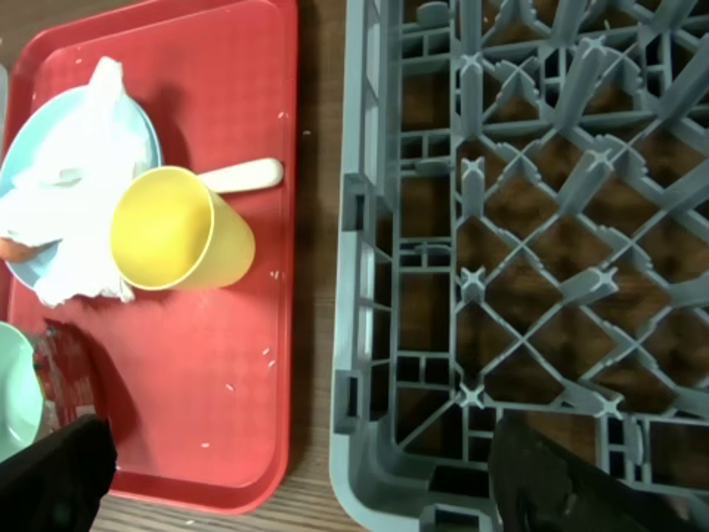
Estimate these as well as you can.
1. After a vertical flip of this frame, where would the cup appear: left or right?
Left.
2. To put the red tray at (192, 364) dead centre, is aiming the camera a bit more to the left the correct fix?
Yes.
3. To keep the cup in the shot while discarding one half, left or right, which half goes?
Right.
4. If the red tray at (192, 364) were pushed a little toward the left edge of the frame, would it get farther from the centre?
Yes.
